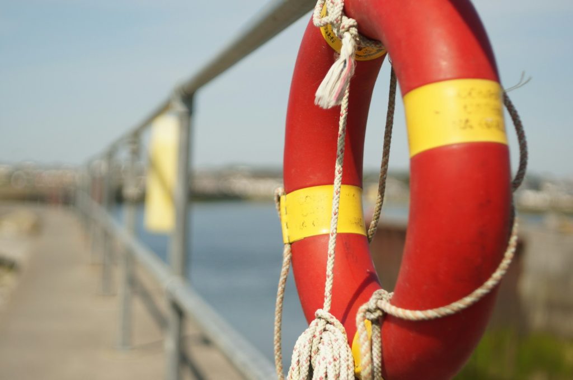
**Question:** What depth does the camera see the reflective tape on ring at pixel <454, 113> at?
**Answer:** 0.993m

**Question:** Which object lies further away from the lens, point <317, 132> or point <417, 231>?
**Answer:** point <317, 132>

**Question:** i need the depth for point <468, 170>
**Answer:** 0.983m

